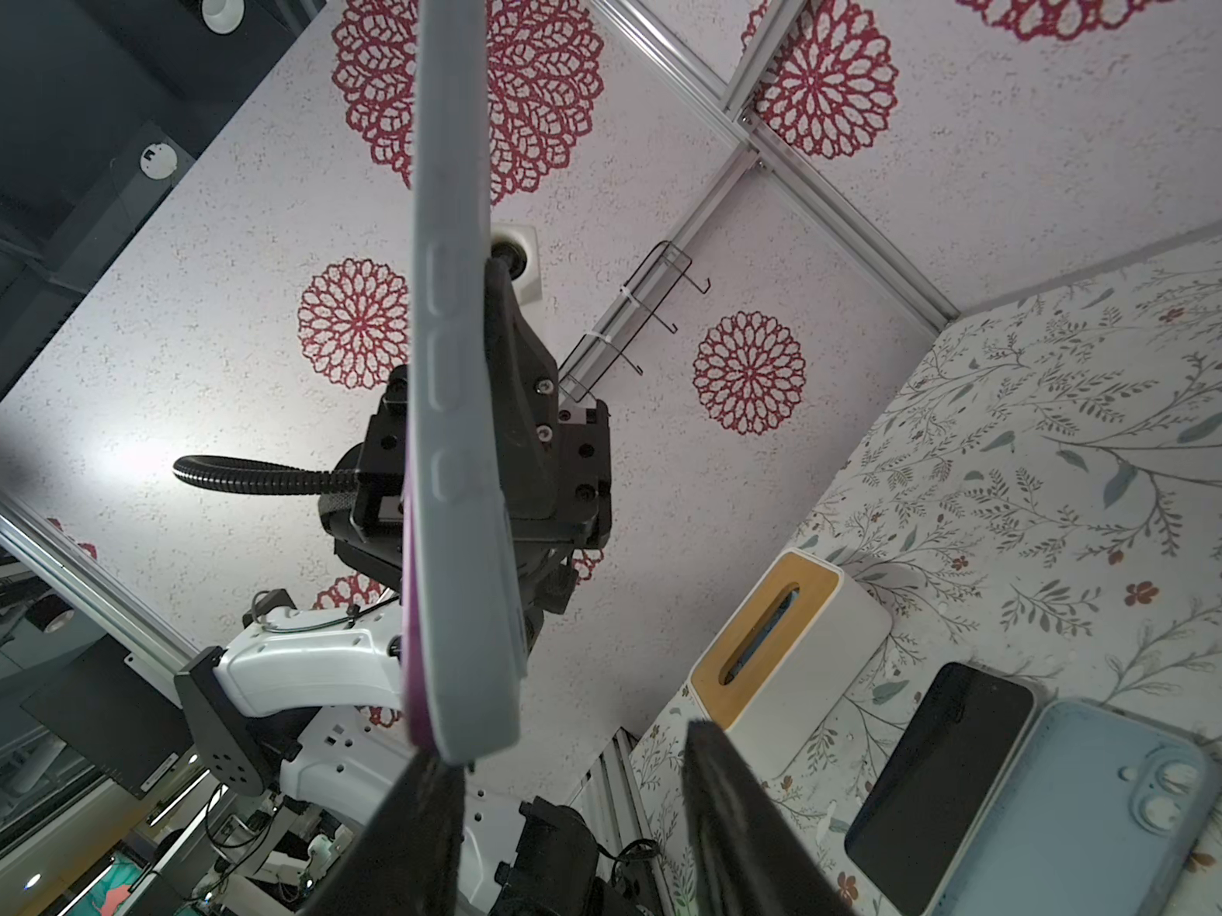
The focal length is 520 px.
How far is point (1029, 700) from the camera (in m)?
0.317
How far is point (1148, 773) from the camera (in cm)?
25.8
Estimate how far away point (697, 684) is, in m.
0.546
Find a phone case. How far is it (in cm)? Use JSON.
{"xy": [1098, 813], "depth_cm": 26.4}
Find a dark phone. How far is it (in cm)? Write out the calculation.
Location: (942, 768)
Opposite edges: (878, 888), (991, 676)
Apparent size = sqrt((991 - 878)^2 + (888 - 676)^2) = 240 px
True size ≈ 14.7 cm
Distance = focal length * true size / apparent size = 520 * 14.7 / 240 = 31.9 cm
